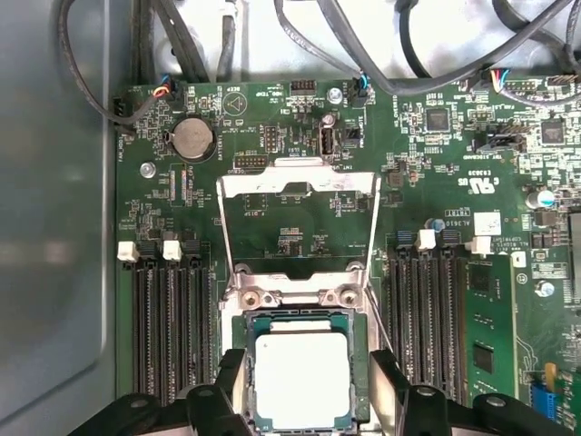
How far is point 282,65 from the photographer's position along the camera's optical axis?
0.645ft

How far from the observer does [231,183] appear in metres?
0.126

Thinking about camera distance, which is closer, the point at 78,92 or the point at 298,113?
the point at 78,92

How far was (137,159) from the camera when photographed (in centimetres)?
18.0

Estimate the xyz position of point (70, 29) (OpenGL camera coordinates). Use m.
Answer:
(-0.090, 0.080, -0.148)

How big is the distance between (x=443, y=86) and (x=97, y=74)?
169 millimetres

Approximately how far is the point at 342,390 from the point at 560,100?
169mm

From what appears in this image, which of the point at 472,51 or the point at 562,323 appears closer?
the point at 562,323

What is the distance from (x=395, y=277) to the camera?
175 millimetres

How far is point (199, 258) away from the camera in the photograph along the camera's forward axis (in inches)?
6.83

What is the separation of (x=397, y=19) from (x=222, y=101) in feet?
0.345

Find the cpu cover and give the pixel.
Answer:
(300, 184)

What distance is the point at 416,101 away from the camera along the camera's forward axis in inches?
7.16

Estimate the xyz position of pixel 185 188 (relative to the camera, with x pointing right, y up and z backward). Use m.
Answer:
(-0.051, 0.017, -0.179)

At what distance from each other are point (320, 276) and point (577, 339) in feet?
0.427

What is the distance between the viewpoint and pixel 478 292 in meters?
0.159

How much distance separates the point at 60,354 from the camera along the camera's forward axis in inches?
5.41

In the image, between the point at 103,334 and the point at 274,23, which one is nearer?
the point at 103,334
